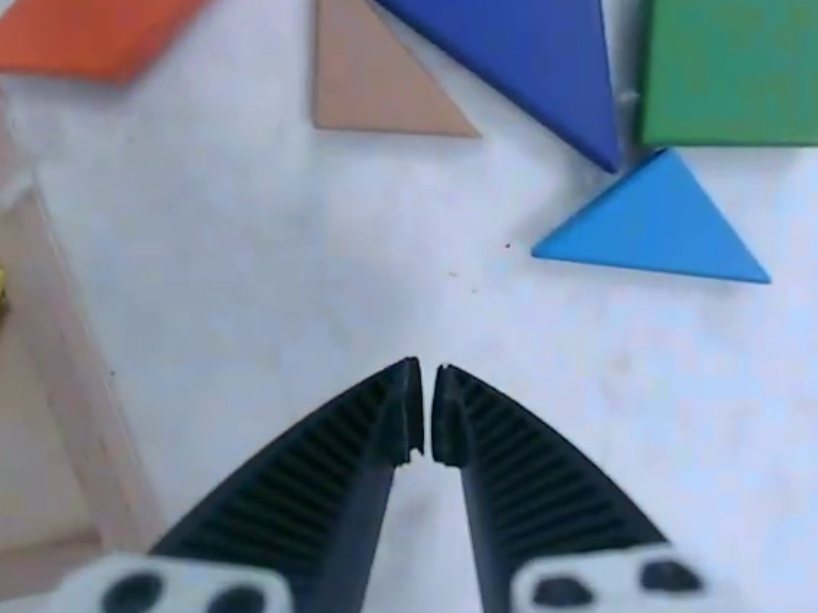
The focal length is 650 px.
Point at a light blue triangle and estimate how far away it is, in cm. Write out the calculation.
Pixel: (657, 228)
Endpoints: (650, 270), (663, 151)
Size in pixels = √((663 - 650)² + (270 - 151)²) = 120 px
True size ≈ 2.4 cm
Distance = focal length · true size / size in pixels = 650 · 2.4 / 120 = 13.0 cm
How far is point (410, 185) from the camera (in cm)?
14.1
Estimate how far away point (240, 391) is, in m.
0.15
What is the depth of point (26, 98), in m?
0.14
